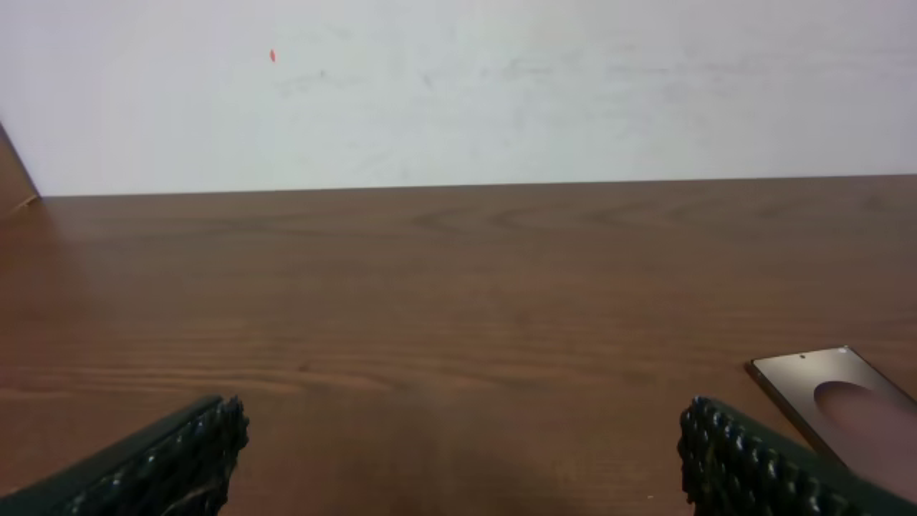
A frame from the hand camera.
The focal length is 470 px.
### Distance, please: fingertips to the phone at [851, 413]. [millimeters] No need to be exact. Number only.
307

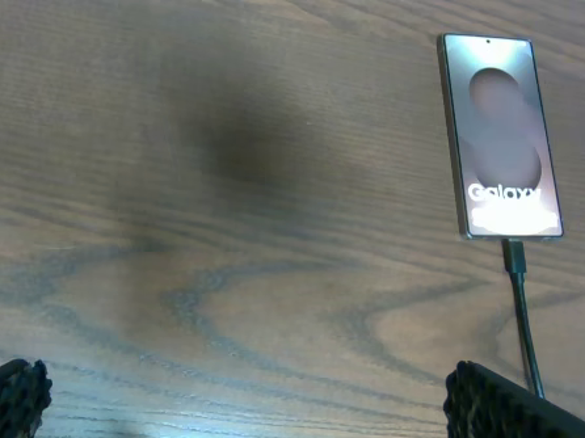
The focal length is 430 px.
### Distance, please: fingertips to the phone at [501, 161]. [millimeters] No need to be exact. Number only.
296

